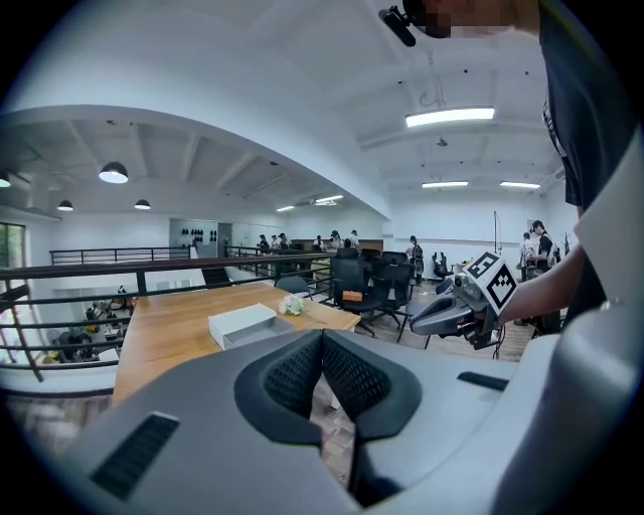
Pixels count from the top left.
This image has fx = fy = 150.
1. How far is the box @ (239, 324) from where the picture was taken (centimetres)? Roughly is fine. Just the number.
53
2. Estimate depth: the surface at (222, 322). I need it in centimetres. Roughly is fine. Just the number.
51
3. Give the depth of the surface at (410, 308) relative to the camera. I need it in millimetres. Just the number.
1743
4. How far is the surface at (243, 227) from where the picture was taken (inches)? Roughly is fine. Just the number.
254
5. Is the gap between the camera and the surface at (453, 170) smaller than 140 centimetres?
no
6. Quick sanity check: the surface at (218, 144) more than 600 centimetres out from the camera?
no
